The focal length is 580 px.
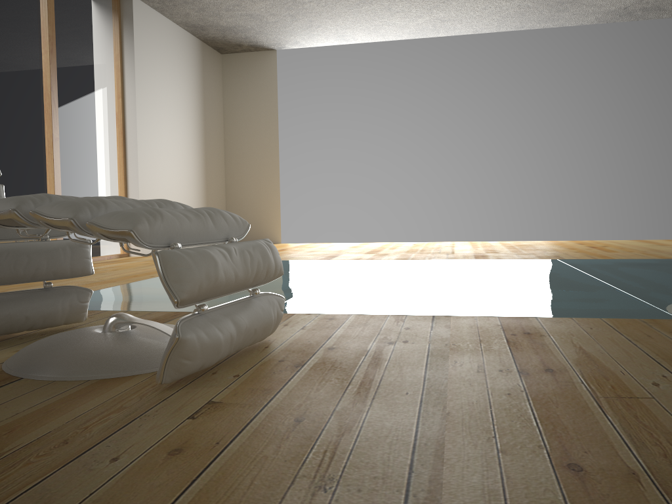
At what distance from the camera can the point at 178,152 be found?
6.30 meters

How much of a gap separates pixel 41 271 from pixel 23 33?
10.5ft

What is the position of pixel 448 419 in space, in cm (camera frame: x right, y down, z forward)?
(20, 33, 104)

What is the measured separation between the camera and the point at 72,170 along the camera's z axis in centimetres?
478

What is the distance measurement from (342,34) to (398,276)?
14.0ft

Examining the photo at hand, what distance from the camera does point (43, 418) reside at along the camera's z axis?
1089mm

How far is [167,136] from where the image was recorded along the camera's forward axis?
19.8 feet

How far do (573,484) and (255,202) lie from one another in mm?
6872

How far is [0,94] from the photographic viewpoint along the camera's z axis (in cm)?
403

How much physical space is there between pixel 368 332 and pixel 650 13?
6141 mm

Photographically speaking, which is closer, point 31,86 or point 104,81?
point 31,86

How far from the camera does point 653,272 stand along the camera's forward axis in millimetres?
3312

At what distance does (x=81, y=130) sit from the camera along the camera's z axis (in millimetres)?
4907

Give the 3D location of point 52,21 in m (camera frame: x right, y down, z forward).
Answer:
(-2.21, -1.66, 4.54)

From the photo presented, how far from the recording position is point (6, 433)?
3.33 ft

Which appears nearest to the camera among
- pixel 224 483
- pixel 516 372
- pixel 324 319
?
pixel 224 483

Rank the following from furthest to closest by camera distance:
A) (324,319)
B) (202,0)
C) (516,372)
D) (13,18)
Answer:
1. (202,0)
2. (13,18)
3. (324,319)
4. (516,372)

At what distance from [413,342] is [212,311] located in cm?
59

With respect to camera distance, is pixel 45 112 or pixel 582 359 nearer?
pixel 582 359

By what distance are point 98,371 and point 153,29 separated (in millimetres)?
5186

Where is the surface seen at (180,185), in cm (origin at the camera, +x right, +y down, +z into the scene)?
(-169, -53, 632)

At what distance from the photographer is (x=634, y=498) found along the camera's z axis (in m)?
0.74

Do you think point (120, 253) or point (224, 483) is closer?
point (224, 483)
